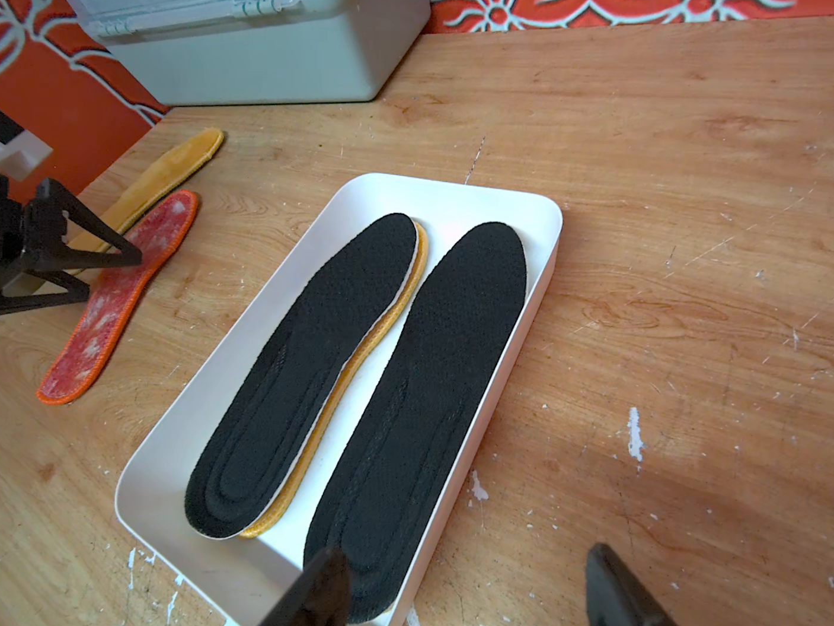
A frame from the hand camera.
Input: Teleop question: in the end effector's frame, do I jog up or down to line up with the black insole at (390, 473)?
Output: Shift down.
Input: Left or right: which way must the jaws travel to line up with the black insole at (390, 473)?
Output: Should be left.
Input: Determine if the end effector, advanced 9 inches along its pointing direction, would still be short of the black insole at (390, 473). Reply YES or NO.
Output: NO.
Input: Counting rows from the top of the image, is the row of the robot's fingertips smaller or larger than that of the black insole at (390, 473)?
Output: The row number is larger for the robot's fingertips.
